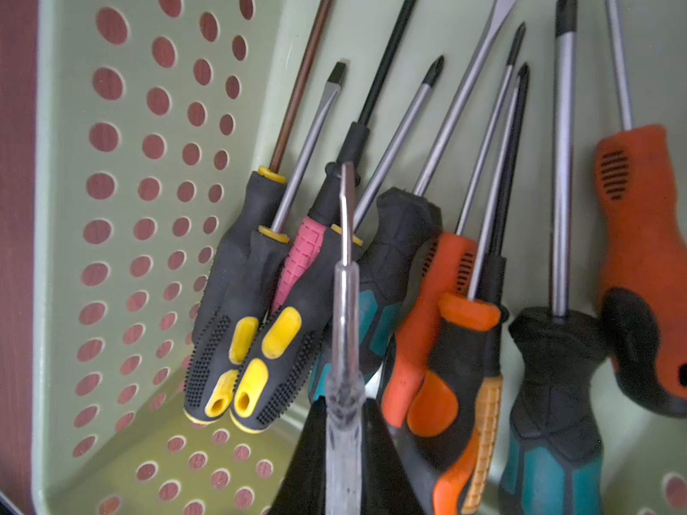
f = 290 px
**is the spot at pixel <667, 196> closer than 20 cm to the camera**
yes

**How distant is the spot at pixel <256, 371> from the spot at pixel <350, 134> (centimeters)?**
Looks like 9.7 cm.

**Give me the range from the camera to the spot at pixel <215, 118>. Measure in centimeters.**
Estimated at 12.2 cm.

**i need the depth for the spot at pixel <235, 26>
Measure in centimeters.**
Approximately 11.6 cm.

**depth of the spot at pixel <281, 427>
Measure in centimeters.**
16.9 cm or so.

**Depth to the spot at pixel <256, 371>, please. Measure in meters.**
Depth: 0.113 m.

